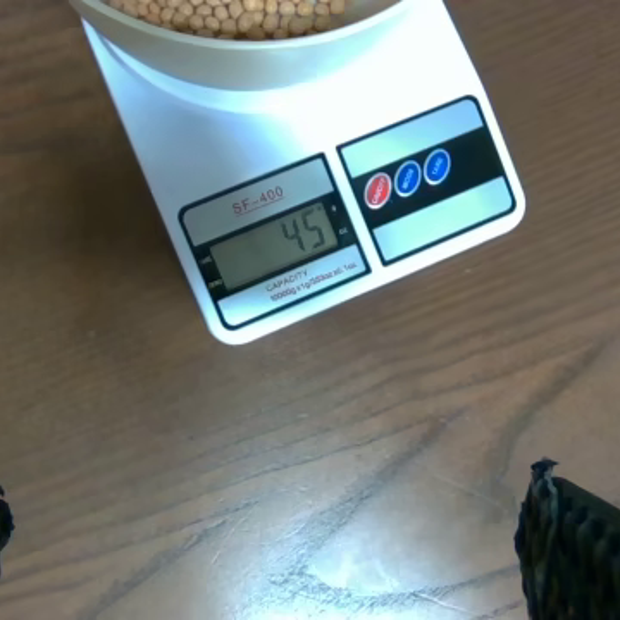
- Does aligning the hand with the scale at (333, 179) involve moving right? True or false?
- True.
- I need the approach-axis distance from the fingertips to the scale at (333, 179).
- 167 mm.
